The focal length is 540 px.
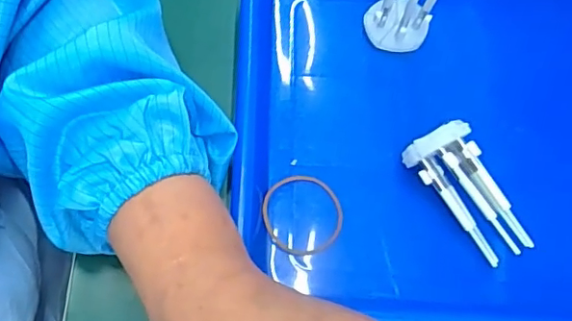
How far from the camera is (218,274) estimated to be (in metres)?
0.216

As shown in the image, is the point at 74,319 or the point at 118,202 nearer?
the point at 118,202

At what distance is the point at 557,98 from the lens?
422 mm

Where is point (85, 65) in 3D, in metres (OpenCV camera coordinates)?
(-0.095, -0.045, 0.244)

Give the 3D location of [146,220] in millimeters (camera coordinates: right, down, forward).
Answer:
(-61, 26, 230)

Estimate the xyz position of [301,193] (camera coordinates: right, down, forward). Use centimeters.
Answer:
(0.8, 1.9, 31.8)

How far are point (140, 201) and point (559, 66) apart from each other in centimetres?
32.1

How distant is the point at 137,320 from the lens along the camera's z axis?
0.307m

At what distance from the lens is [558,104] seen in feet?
1.391

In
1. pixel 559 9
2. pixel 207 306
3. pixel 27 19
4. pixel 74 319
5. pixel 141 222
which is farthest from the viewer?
pixel 559 9

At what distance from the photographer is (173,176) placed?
24.6 centimetres

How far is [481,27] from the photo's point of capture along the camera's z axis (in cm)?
40.0

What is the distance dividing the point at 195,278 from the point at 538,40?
0.312 m

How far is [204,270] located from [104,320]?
0.123 metres

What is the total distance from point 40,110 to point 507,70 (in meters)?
0.325

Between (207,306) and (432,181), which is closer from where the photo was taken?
(207,306)

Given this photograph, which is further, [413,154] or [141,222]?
[413,154]

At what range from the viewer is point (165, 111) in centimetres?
25.0

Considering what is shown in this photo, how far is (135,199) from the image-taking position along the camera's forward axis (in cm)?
23.5

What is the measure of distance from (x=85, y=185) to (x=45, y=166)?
29 mm

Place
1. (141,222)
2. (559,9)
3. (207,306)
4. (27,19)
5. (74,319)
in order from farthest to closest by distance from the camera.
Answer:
(559,9), (74,319), (27,19), (141,222), (207,306)

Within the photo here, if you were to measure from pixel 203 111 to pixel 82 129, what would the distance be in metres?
0.064

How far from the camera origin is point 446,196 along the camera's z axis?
0.311m
